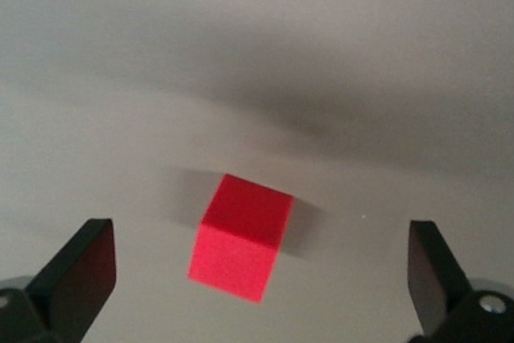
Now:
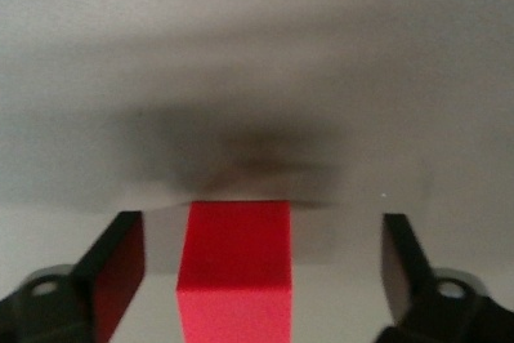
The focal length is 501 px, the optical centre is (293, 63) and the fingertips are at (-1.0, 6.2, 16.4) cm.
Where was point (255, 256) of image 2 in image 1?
[258, 221]
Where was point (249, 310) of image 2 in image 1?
[244, 257]
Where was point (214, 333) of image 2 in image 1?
[213, 268]
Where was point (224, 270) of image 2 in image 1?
[235, 220]
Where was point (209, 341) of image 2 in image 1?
[206, 273]
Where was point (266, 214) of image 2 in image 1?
[274, 199]
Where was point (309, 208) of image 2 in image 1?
[305, 207]
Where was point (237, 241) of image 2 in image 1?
[249, 206]
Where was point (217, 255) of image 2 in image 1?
[233, 211]
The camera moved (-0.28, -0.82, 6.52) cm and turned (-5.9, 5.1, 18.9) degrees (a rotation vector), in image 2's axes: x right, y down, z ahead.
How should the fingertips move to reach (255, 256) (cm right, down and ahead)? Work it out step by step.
Match in image 1: (258, 221)
Lens distortion: small
With the camera's turn undone = (258, 221) rotated by (5.9, -5.1, -18.9) degrees = (259, 177)
Shift in y = 177 − 256 = -79 px
Pixels from centre = 177 − 63 = 114 px
Depth = (focal length × move down − pixels from centre × move ahead) / shift = (501 × (-0.82) − 114 × 6.52) / (-79) = (-410.82 − 743.28) / (-79) = -1154.1 / (-79) = 14.6 cm
Right of the camera = (x − centre x) × depth / focal length = (255 − 293) × 14.6 / 501 = -1.1 cm
Down from the camera = (y − centre y) × depth / focal length = (256 − 63) × 14.6 / 501 = 5.6 cm
From the fingertips = (right, down, depth) − fingertips = (-1.1, 5.6, 14.6) − (-1.0, 6.2, 16.4) = (-0.1, -0.6, -1.8) cm
Would closing now pinch that exact spot? yes
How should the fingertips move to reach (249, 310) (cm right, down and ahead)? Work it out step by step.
Match in image 1: (244, 257)
Lens distortion: small
With the camera's turn undone = (244, 257) rotated by (5.9, -5.1, -18.9) degrees = (258, 214)
Shift in y = 214 − 310 = -96 px
Pixels from centre = 214 − 63 = 151 px
Depth = (focal length × move down − pixels from centre × move ahead) / shift = (501 × (-0.82) − 151 × 6.52) / (-96) = (-410.82 − 984.52) / (-96) = -1395.34 / (-96) = 14.5 cm
Right of the camera = (x − centre x) × depth / focal length = (249 − 293) × 14.5 / 501 = -1.3 cm
Down from the camera = (y − centre y) × depth / focal length = (310 − 63) × 14.5 / 501 = 7.1 cm
From the fingertips = (right, down, depth) − fingertips = (-1.3, 7.1, 14.5) − (-1.0, 6.2, 16.4) = (-0.3, 0.9, -1.9) cm
Would closing now pinch that exact spot? yes
